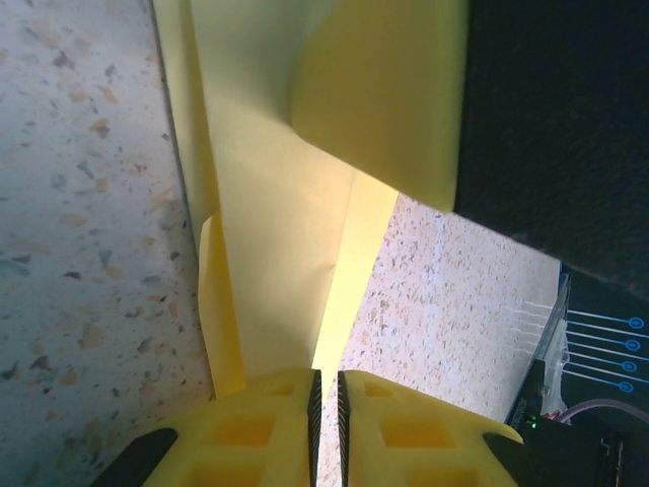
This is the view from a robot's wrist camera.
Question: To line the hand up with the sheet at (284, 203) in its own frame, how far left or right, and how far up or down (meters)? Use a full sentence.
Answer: The gripper should go 0.010 m to the left and 0.041 m up.

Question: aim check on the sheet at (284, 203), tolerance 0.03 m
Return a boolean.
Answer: False

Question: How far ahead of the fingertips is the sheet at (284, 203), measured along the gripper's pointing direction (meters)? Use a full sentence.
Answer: The remaining forward travel before the fingers are even with the sheet at (284, 203) is 0.013 m.

